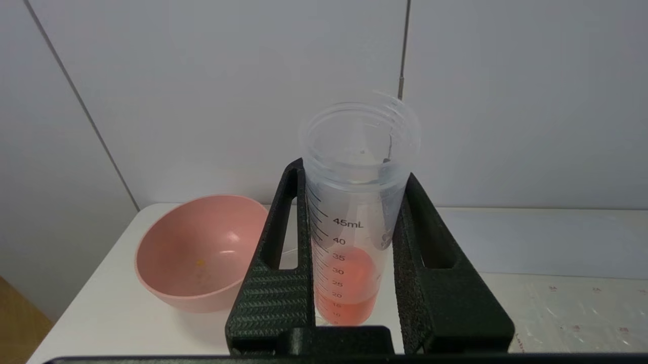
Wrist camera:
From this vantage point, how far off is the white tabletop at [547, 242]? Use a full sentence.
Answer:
Relative to the camera, the white tabletop at [547, 242] sits at a depth of 0.416 metres.
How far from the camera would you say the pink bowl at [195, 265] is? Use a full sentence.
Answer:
From the viewpoint of this photo, the pink bowl at [195, 265] is 0.408 metres away.
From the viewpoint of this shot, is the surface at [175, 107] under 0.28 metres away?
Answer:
no
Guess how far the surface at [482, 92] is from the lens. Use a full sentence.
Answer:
The picture puts the surface at [482, 92] at a depth of 0.375 metres.
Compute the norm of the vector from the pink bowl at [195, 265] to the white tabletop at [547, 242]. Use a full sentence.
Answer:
The Euclidean distance from the pink bowl at [195, 265] to the white tabletop at [547, 242] measures 0.450 metres.
